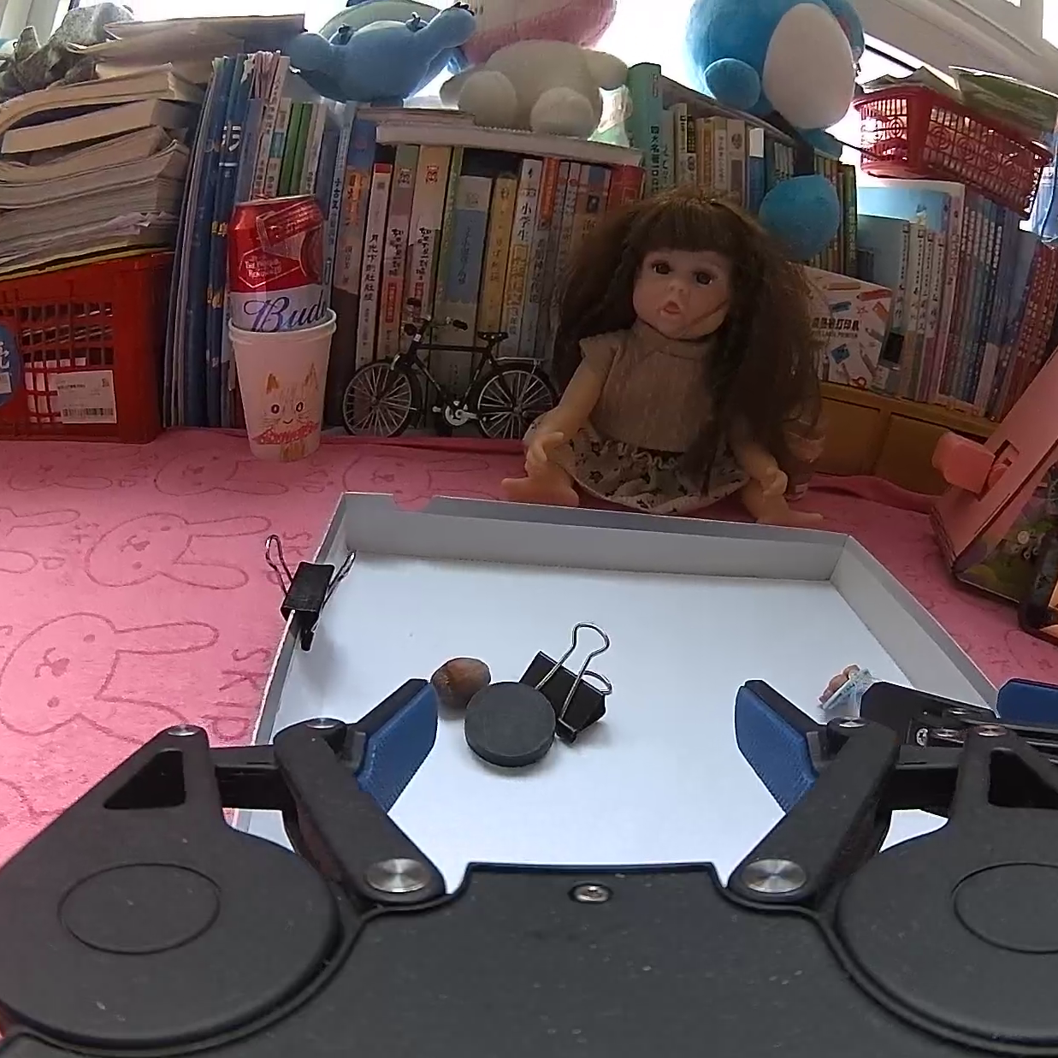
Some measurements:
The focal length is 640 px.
1. If this photo were mirrored top-to-bottom, would the binder clip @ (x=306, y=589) appear on the right or left of the black disc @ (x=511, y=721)?
left
2. If the image were wrongly displayed as its mirror image, which way would one look from the binder clip to find the black disc, right or left?
left
